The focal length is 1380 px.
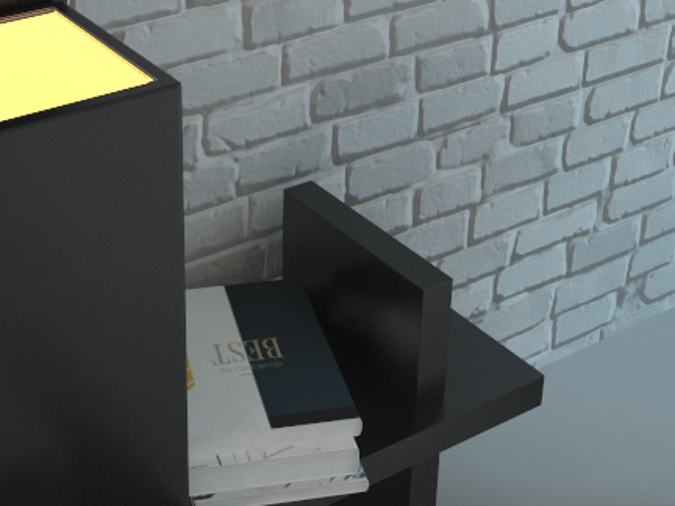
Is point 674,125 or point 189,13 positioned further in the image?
point 674,125

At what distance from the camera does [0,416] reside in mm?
1117

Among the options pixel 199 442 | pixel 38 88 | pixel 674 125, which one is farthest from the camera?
pixel 674 125

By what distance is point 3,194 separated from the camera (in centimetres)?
102

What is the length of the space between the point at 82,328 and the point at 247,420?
28 cm

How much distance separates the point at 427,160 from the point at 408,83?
121 mm

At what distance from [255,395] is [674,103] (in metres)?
0.91

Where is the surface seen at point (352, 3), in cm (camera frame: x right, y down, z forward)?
(2, -28, 155)

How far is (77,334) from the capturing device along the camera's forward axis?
113 centimetres

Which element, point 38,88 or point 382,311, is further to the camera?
point 382,311

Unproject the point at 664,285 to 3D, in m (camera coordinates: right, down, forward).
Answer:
(0.50, 0.05, 2.19)

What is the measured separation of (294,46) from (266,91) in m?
0.06

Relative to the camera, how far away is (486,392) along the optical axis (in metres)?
1.52

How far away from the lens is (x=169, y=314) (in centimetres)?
118

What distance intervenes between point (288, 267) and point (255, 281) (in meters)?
0.05

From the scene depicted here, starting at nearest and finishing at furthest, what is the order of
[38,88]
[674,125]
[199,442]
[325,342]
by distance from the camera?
1. [38,88]
2. [199,442]
3. [325,342]
4. [674,125]

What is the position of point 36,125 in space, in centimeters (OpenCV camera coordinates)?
(-22, -9, 101)

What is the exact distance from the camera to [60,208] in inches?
41.7

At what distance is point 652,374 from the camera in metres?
2.08

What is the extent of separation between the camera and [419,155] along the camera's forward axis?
173cm

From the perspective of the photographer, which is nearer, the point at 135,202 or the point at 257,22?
the point at 135,202

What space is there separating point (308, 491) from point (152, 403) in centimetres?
22

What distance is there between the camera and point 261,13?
4.84ft
